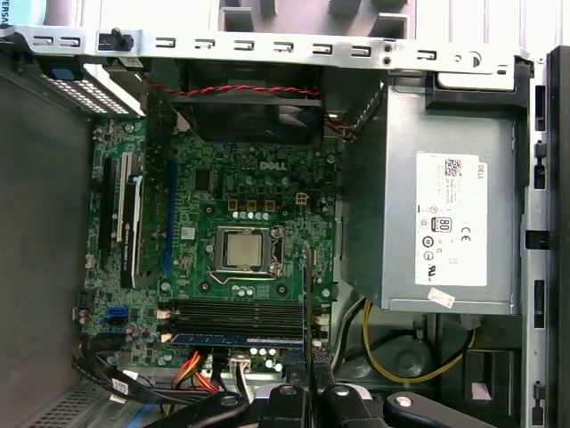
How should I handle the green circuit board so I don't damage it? Ground yourself first and hold the board only by its edges.
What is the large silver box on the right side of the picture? It is the computer's power supply.
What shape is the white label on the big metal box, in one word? Rectangular
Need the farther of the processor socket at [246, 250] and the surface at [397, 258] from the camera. processor socket at [246, 250]
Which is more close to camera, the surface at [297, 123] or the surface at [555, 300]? surface at [555, 300]
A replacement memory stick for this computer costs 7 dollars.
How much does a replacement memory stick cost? A replacement memory stick costs 7 dollars.
